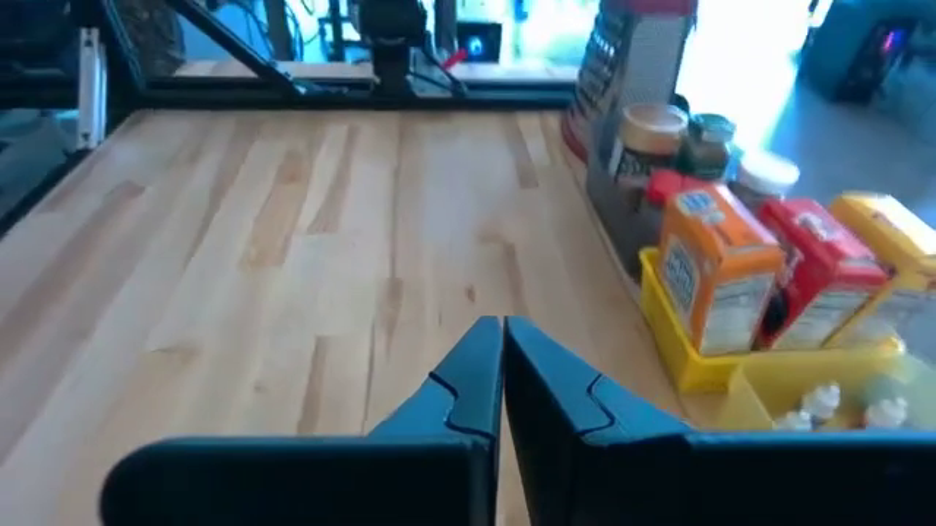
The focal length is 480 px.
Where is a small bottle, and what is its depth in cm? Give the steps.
Position in the image: (824, 399)
Edge pixels: (809, 414), (839, 389)
Size in the image = √((839 - 809)² + (414 - 389)²) = 39 px
Physical size ≈ 2.4 cm
Depth = focal length · physical size / size in the image = 480 · 2.4 / 39 = 29.5 cm
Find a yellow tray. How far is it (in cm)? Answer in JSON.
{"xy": [699, 373], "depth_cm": 32.0}
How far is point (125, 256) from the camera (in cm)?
43.9
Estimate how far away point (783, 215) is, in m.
0.310
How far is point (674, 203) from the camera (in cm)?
31.1
